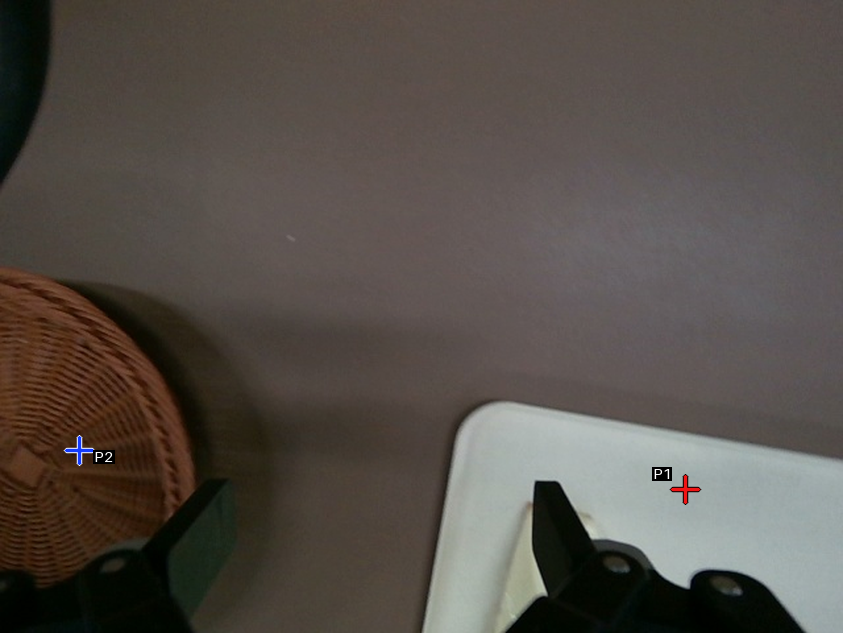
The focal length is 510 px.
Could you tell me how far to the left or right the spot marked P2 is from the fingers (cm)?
left 23.7 cm
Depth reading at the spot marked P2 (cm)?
36.8 cm
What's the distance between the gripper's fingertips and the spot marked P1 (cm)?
27.3 cm
